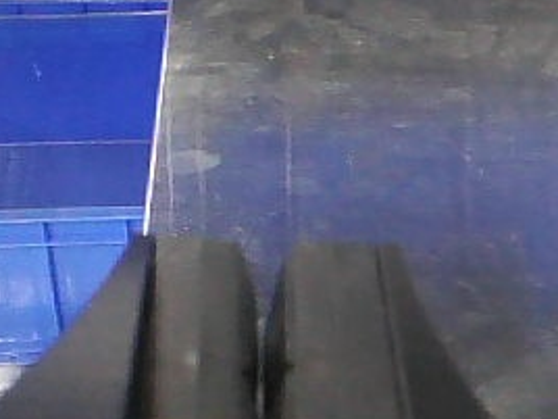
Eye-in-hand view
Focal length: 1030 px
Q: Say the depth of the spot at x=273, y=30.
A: around 54.2 centimeters
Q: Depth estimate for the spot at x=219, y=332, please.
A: around 10.1 centimeters
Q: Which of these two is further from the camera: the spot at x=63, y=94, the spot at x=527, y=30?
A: the spot at x=63, y=94
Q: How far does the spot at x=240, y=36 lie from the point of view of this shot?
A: around 53.8 centimeters
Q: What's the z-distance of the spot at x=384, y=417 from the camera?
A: around 8.7 centimeters
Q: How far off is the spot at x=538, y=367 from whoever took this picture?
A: around 37.5 centimeters
